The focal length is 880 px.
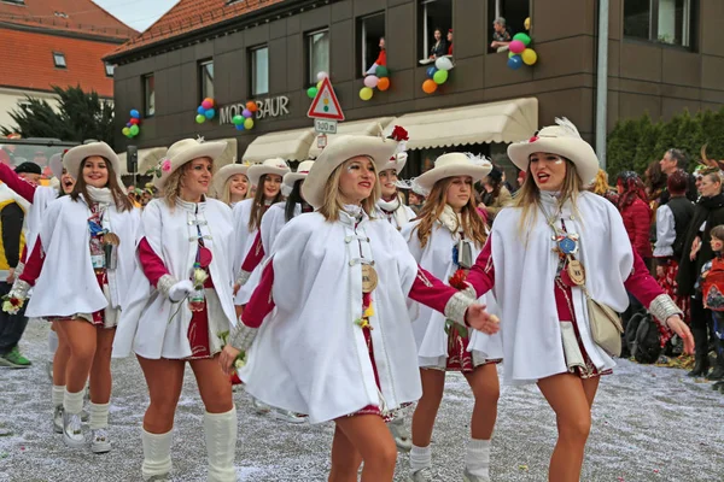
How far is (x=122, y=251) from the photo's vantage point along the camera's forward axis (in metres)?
6.09

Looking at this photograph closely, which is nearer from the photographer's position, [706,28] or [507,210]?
[507,210]

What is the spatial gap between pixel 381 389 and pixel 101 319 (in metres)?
2.84

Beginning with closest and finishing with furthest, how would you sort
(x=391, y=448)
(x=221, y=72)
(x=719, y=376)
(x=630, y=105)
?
(x=391, y=448)
(x=719, y=376)
(x=630, y=105)
(x=221, y=72)

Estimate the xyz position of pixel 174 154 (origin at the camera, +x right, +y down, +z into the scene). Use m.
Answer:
(-1.09, -0.50, 5.11)

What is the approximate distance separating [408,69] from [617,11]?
4.76 metres

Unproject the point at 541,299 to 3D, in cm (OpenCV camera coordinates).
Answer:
(85, 28, 416)

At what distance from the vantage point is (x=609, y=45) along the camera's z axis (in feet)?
54.2

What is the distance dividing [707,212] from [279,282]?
6030 millimetres

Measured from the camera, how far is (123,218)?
6090 millimetres

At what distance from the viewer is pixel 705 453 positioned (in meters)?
5.81

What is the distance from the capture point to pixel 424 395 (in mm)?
5133

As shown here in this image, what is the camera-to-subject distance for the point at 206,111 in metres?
25.3

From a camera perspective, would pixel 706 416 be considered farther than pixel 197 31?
No

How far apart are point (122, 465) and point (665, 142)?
11377 mm

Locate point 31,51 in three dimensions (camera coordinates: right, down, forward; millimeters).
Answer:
(-17786, -10242, 47312)

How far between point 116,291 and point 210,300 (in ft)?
4.28

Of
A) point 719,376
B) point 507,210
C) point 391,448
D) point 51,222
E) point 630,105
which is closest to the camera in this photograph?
point 391,448

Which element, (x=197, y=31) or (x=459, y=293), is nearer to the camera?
(x=459, y=293)

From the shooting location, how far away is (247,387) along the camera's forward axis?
13.1ft

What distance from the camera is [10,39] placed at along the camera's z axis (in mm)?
46125

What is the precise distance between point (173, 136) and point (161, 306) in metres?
23.0

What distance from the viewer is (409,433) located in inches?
246
